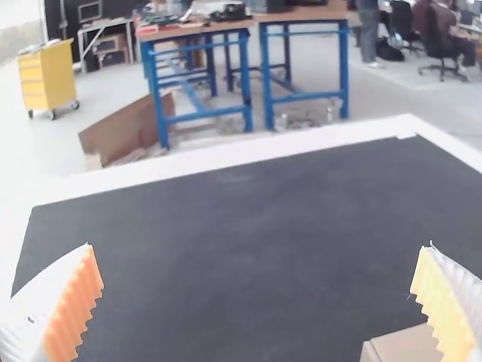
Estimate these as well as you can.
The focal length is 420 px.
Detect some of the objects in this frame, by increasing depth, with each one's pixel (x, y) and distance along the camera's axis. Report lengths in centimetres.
white metal table: [16, 209]; 82.1 cm
cardboard box: [132, 127]; 299.8 cm
blue workbench: [341, 24]; 317.5 cm
yellow tool cabinet: [47, 80]; 425.1 cm
computer monitor: [466, 17]; 507.3 cm
black office chair: [432, 42]; 511.2 cm
black office chair: [401, 16]; 539.2 cm
blue workbench: [166, 69]; 566.3 cm
black backpack: [385, 51]; 603.9 cm
cardboard box: [105, 44]; 697.1 cm
white metal table: [99, 28]; 706.4 cm
cardboard box: [120, 56]; 725.6 cm

